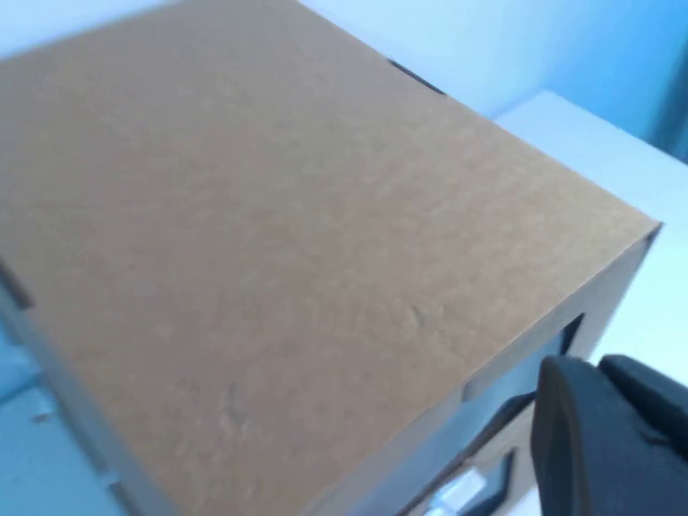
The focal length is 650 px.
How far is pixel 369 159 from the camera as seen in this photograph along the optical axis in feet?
1.26

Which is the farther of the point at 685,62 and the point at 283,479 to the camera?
the point at 685,62

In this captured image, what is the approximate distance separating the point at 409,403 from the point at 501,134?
199mm

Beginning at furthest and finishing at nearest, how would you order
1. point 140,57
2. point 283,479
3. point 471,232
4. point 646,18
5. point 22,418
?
point 646,18 > point 22,418 > point 140,57 > point 471,232 > point 283,479

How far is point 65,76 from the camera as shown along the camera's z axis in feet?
1.44

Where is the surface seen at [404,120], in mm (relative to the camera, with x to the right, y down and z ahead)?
(41, -90, 411)

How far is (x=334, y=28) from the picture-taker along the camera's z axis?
48.9 cm

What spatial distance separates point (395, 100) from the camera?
42.7 centimetres

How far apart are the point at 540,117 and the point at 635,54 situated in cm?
30.3

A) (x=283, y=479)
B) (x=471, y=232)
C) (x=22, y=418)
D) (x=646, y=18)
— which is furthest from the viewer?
(x=646, y=18)

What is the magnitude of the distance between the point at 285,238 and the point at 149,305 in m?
0.08

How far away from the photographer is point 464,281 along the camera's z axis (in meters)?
0.32

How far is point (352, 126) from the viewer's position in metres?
0.41

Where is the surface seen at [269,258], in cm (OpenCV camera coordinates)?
(-3.6, -0.3, 33.1)

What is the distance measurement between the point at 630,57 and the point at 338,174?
905mm

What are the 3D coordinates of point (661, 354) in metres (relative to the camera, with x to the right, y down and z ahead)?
(0.316, 0.088, 0.648)

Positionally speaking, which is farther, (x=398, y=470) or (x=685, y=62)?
(x=685, y=62)

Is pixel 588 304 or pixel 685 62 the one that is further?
pixel 685 62

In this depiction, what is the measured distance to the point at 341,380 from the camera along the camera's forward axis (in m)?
0.28

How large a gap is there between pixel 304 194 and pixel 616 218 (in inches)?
6.63

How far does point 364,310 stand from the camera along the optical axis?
309 mm

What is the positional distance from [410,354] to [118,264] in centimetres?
15.1

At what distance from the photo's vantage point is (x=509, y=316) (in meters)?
0.31
